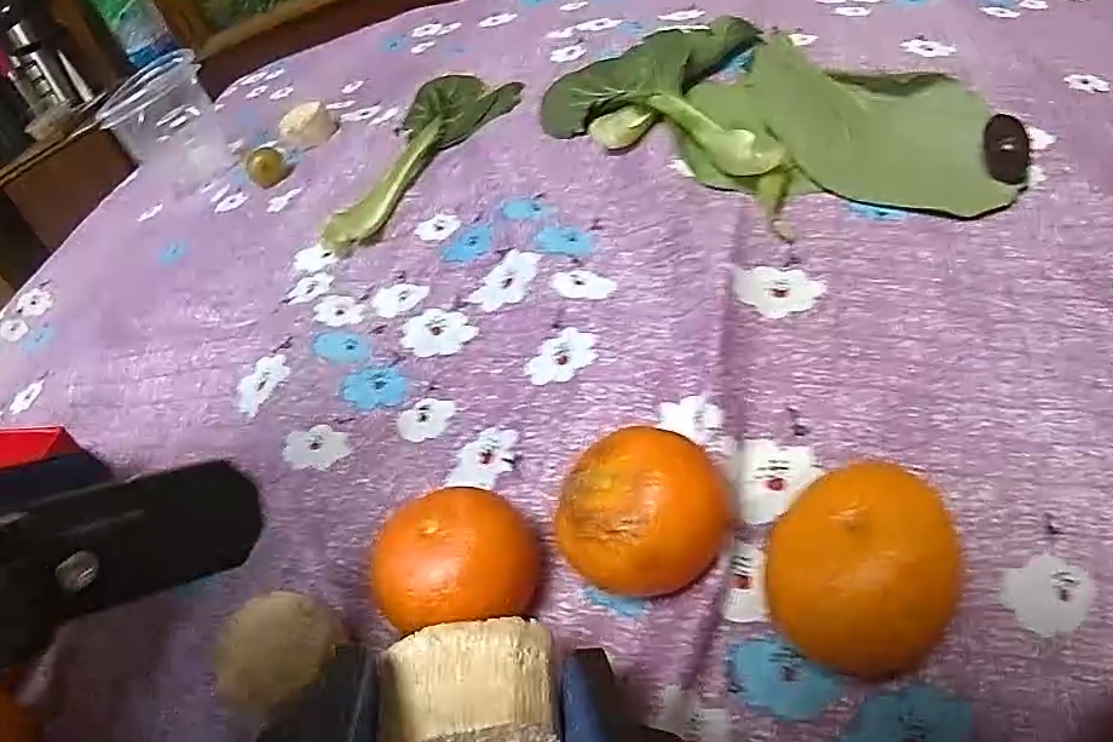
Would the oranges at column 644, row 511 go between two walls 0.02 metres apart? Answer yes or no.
No
